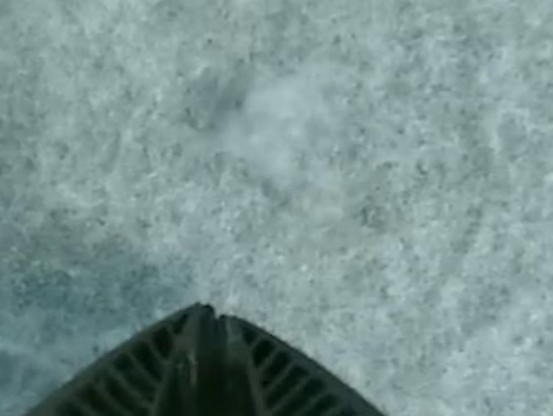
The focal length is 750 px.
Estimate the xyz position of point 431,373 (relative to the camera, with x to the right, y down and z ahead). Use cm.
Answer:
(3.1, 3.3, 15.4)

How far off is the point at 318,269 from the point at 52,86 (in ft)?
0.24

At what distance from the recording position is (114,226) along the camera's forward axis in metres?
0.16

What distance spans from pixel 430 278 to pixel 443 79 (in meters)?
0.04

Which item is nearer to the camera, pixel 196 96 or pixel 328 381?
pixel 328 381

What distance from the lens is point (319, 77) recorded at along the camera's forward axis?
159mm

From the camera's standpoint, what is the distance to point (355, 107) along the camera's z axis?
15.8 cm

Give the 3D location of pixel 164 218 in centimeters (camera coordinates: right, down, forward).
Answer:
(-2.4, 0.2, 16.2)

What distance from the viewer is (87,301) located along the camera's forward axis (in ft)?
0.54

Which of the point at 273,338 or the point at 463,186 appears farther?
the point at 463,186

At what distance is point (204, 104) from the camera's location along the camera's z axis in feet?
0.53

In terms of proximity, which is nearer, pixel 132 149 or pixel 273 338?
pixel 273 338

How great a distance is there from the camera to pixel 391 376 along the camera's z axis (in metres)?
0.15

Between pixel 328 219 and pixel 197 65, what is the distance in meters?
0.04

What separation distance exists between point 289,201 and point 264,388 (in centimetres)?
5.6

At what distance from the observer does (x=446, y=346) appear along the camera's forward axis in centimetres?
15.4

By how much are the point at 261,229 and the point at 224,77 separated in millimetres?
34

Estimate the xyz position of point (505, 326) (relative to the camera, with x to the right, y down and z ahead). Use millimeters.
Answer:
(46, 24, 152)

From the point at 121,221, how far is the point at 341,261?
4.9 cm

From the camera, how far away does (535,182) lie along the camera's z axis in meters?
0.15

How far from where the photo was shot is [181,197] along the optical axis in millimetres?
162
